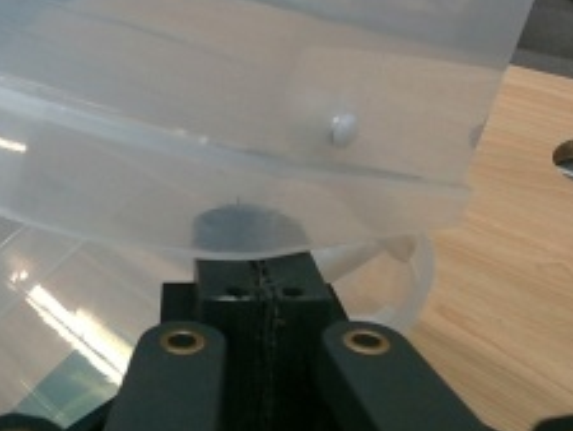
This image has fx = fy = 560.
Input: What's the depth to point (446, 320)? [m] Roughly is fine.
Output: That's 0.30 m.
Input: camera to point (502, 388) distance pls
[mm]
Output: I'd estimate 276 mm.
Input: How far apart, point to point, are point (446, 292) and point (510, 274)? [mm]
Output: It's about 37 mm.
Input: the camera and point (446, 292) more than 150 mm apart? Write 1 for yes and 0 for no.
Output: 1
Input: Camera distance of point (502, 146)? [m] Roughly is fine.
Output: Close to 0.40 m.
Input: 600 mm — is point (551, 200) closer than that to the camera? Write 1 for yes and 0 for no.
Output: 1
